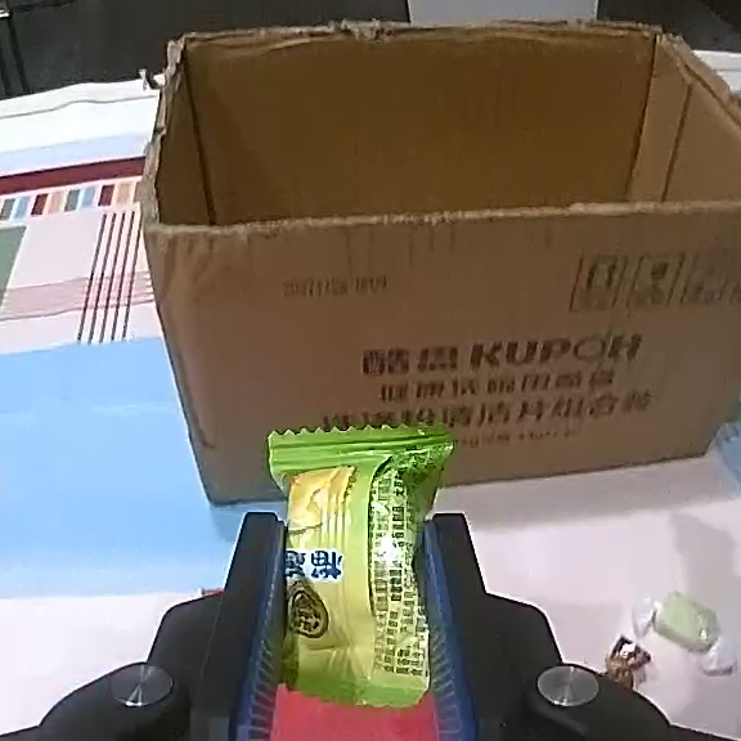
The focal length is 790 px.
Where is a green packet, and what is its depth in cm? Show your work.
Position in the image: (364, 486)
Endpoints: (360, 430), (360, 704)
Size in pixels = 704 − 430 = 274 px
Physical size ≈ 4.2 cm
Depth = focal length × physical size / size in pixels = 790 × 4.2 / 274 = 12.1 cm
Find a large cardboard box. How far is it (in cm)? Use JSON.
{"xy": [522, 237], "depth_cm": 23.5}
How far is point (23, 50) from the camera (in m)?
1.43
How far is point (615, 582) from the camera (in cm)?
29.8
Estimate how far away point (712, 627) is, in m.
0.28
